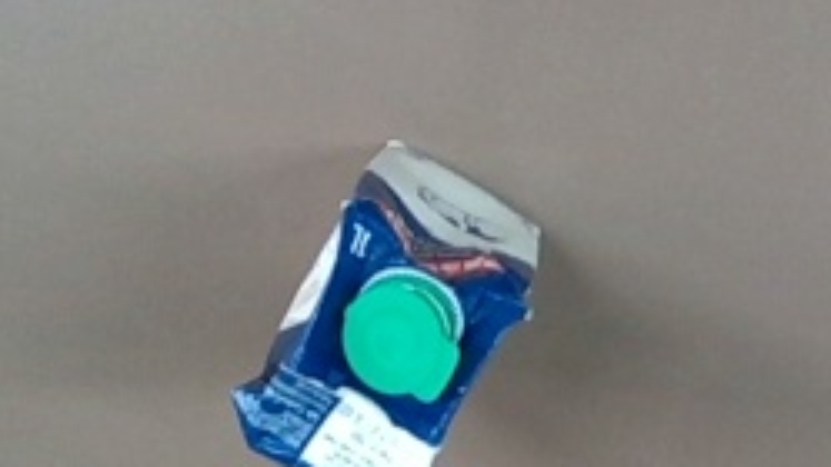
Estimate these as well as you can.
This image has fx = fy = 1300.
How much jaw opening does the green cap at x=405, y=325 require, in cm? 3.2 centimetres
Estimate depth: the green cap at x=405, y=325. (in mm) 360 millimetres
